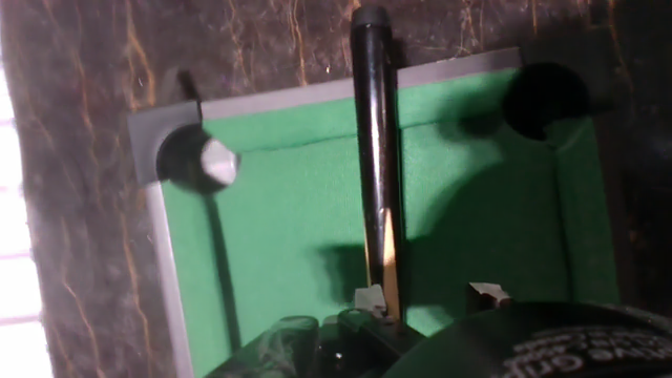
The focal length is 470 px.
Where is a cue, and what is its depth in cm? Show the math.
Position in the image: (372, 32)
Endpoints: (360, 164), (398, 161)
Apparent size = sqrt((398 - 360)^2 + (164 - 161)^2) = 38 px
True size: about 1.7 cm
Distance from the camera = focal length * true size / apparent size = 470 * 1.7 / 38 = 21.0 cm
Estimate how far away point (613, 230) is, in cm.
22.4
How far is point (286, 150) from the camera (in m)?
0.252
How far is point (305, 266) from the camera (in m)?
0.253
